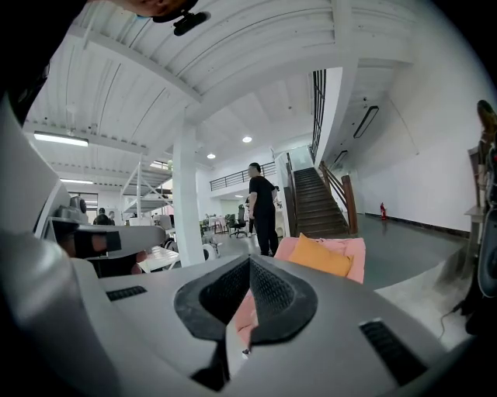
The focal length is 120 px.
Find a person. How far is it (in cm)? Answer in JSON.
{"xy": [259, 207], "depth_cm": 184.8}
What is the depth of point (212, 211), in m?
8.088
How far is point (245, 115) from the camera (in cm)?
505.8
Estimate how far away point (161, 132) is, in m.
1.836
